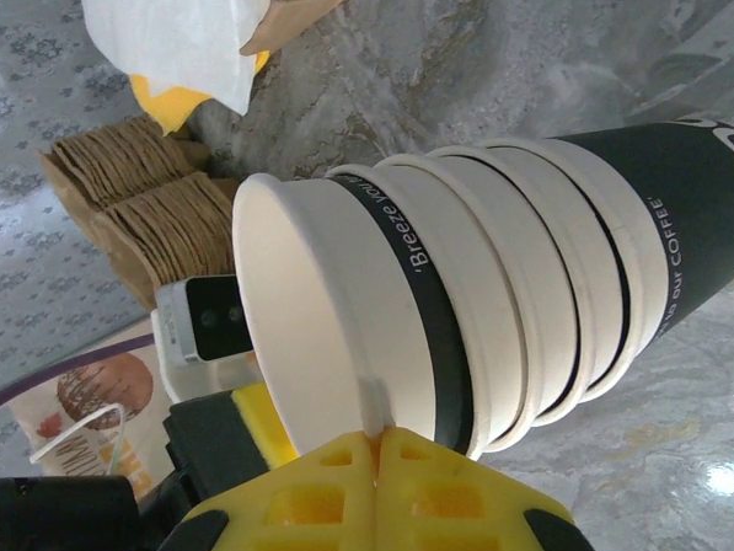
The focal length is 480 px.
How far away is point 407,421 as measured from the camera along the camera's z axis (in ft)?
0.306

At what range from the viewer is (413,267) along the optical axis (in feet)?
0.320

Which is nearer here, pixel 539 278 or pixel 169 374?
pixel 539 278

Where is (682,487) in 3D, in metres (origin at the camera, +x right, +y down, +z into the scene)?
(0.186, 0.125, 0.279)

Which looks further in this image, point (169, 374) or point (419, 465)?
point (169, 374)

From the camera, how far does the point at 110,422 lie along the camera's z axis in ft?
1.204

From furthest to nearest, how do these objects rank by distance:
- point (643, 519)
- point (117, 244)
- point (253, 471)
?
1. point (117, 244)
2. point (643, 519)
3. point (253, 471)

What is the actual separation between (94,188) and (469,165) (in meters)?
0.439

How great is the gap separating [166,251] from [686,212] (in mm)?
393

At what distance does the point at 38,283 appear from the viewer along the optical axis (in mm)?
766

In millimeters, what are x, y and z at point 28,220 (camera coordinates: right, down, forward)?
(-475, -77, 671)

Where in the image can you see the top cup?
(307, 311)

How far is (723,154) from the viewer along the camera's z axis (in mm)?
156

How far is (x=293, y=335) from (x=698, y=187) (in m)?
0.128

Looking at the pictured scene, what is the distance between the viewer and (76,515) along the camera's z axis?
0.213 metres

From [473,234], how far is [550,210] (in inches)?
0.89

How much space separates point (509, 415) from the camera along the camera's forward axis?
111mm

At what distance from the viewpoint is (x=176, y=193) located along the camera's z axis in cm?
45.8
